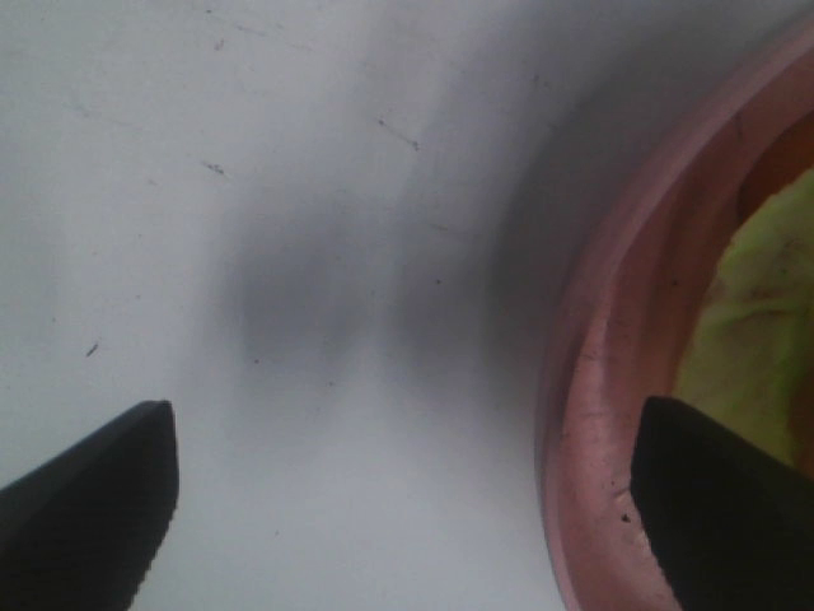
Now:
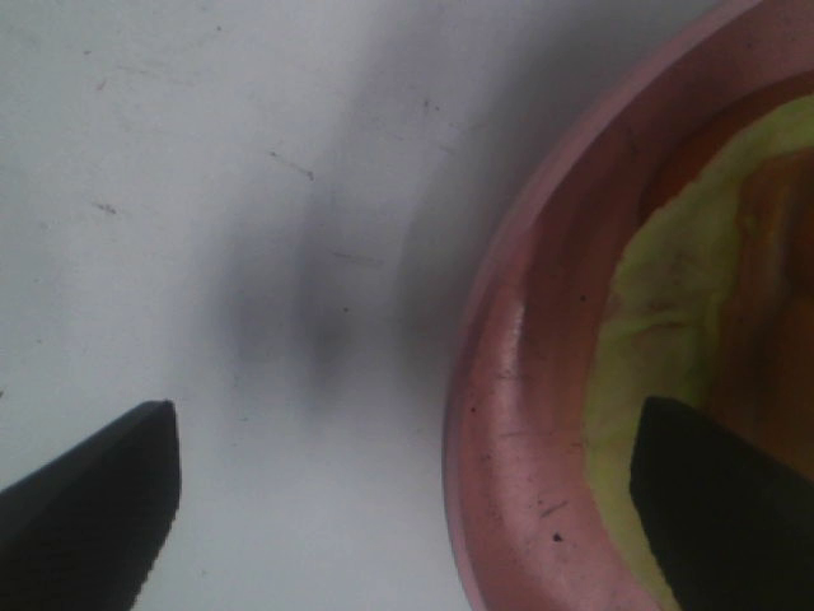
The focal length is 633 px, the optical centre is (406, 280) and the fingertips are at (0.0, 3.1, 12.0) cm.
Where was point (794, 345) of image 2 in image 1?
out of view
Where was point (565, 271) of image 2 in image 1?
[663, 254]
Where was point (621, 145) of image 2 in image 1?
[730, 131]
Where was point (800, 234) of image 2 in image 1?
out of view
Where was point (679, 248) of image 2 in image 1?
[790, 236]
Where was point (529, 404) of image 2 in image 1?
[611, 385]
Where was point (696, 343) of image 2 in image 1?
[796, 331]
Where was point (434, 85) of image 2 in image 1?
[545, 61]
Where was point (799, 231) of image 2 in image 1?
out of view
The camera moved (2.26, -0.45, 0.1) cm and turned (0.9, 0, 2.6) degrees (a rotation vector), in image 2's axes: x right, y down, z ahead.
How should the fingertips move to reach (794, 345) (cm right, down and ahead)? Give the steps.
In image 1: out of view, so can't triangulate
Depth ≈ 11.7 cm
Right of the camera = (x - centre x) * depth / focal length = (794 - 406) * 11.7 / 633 = 7.2 cm
Down from the camera = (y - centre y) * depth / focal length = (345 - 280) * 11.7 / 633 = 1.2 cm
Offset = (right, down, depth) - fingertips = (7.2, 1.2, 11.7) - (0.0, 3.1, 12.0) = (7.2, -1.9, -0.3) cm
Between the fingers? no
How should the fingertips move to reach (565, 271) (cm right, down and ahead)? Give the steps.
In image 1: (663, 254)
Lens distortion: small
With the camera's turn undone = (663, 254) rotated by (-0.9, 0, -2.6) degrees = (662, 252)
Shift in x = 662 - 565 = 97 px
Pixels from centre = 662 - 406 = 256 px
Depth = (focal length * move right - pixels from centre * move ahead) / shift = (633 * 2.26 - 256 * 0.1) / 97 = (1430.58 - 25.6) / 97 = 1404.98 / 97 = 14.5 cm
Right of the camera = (x - centre x) * depth / focal length = (565 - 406) * 14.5 / 633 = 3.6 cm
Down from the camera = (y - centre y) * depth / focal length = (271 - 280) * 14.5 / 633 = -0.2 cm
Offset = (right, down, depth) - fingertips = (3.6, -0.2, 14.5) - (0.0, 3.1, 12.0) = (3.6, -3.3, 2.5) cm
Between the fingers? no
